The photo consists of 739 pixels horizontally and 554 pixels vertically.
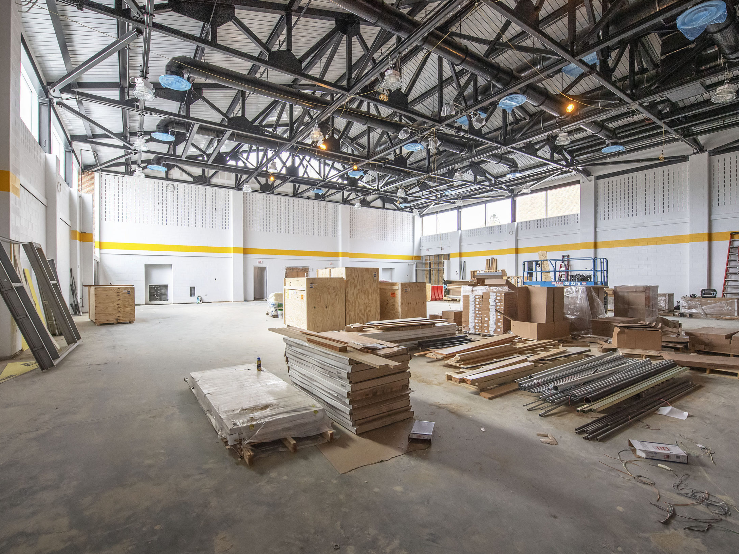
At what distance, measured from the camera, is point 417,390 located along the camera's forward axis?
4.32m

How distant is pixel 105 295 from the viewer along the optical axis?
1030 cm

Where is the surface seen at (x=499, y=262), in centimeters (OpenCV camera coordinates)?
(783, -86, 1997)

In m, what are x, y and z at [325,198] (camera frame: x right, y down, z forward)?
(-2.84, -5.12, 22.32)

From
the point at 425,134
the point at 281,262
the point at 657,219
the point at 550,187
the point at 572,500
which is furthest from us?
the point at 281,262

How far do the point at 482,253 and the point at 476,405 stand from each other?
18409 millimetres

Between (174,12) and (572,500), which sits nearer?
(572,500)

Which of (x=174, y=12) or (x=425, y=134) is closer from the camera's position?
(x=174, y=12)

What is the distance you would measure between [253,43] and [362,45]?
250 cm

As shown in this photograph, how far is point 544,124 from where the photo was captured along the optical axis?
10.6 m

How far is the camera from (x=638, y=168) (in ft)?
45.7

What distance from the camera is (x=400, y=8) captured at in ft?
21.7

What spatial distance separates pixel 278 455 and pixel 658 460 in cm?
300

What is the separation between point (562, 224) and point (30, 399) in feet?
63.0

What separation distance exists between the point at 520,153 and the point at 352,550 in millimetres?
14033

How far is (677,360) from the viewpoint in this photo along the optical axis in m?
5.10

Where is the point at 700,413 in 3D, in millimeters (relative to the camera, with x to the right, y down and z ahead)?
(3554, 1459, 3483)

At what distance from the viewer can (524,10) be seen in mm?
6041

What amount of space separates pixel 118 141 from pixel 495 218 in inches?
746

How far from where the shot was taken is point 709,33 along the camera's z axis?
6.34 meters

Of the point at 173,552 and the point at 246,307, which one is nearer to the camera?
the point at 173,552

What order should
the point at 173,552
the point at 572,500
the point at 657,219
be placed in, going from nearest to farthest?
1. the point at 173,552
2. the point at 572,500
3. the point at 657,219

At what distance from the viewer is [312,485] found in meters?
2.32
